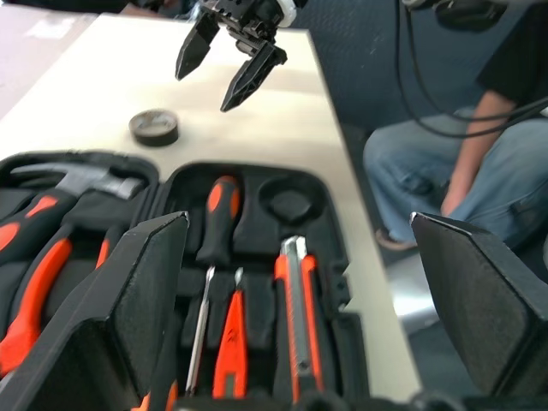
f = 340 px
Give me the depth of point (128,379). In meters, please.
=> Point (128,379) sits about 0.066 meters away.
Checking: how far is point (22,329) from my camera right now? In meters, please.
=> About 0.190 meters from the camera.
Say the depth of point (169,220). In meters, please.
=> Close to 0.089 meters.
